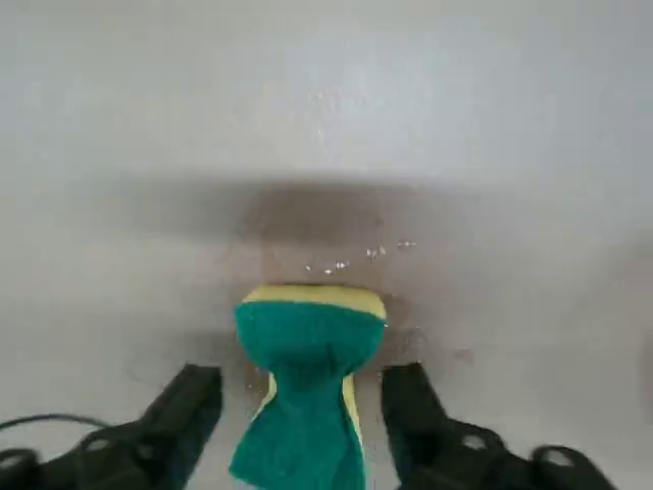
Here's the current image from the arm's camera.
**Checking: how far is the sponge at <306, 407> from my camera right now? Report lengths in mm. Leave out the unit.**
180

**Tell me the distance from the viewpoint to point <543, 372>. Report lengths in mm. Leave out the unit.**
207

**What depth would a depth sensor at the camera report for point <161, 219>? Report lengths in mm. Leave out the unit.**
200

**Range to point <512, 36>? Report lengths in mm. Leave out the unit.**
173

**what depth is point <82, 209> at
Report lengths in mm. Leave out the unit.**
201

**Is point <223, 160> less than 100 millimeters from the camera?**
No.

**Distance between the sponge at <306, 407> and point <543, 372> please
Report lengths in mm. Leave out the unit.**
127

